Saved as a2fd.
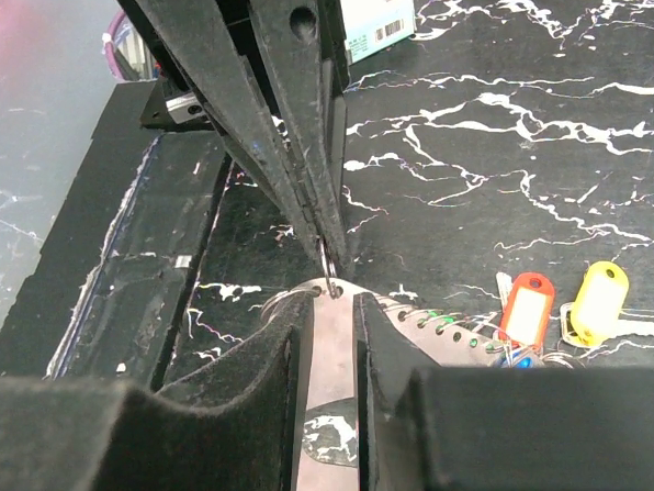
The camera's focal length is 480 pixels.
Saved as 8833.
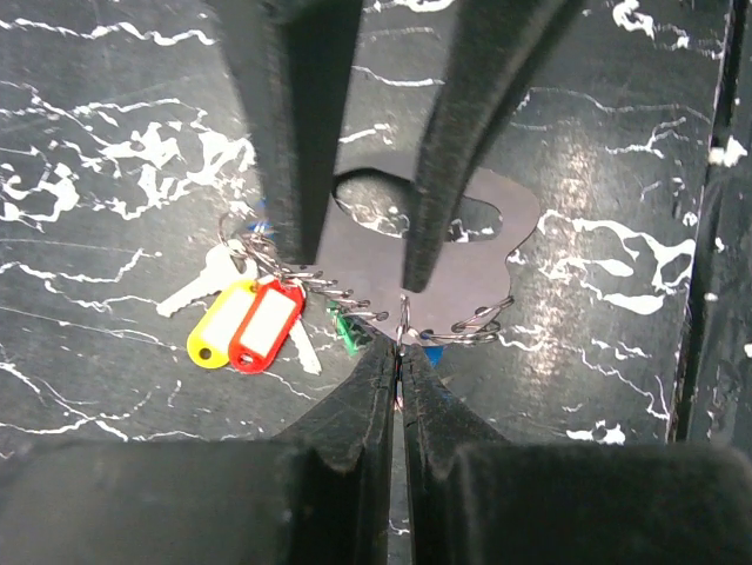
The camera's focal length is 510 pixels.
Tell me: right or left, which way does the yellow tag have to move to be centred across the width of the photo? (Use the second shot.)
right
